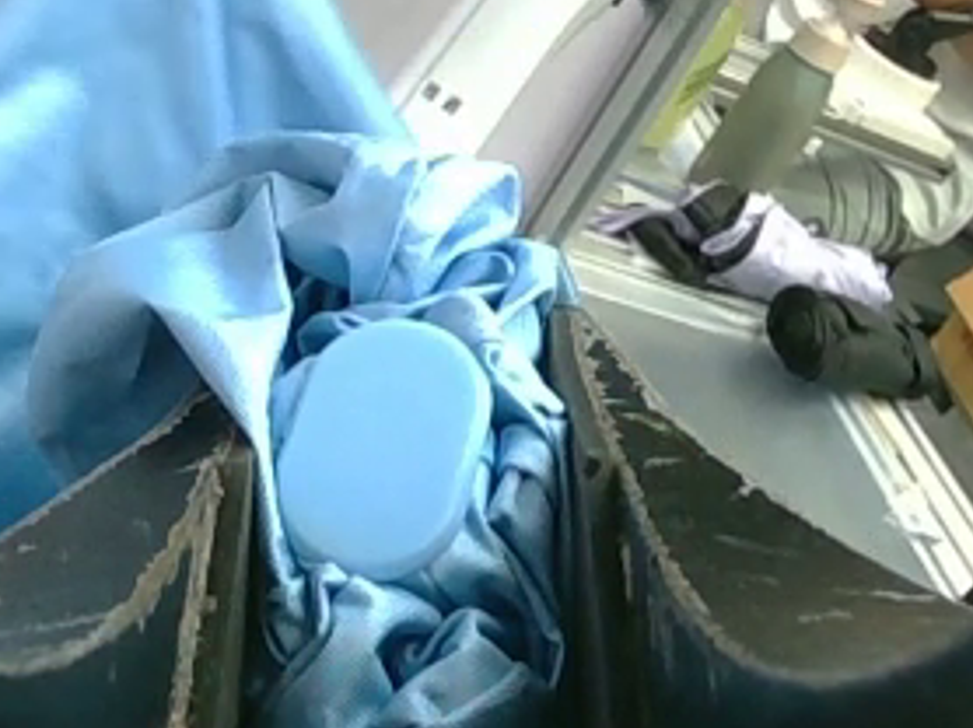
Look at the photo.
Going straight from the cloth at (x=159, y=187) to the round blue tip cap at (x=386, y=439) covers 2.0 in.
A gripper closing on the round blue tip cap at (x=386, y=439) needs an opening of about 0.6 in.
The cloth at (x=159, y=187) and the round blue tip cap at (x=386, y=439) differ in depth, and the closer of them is the round blue tip cap.
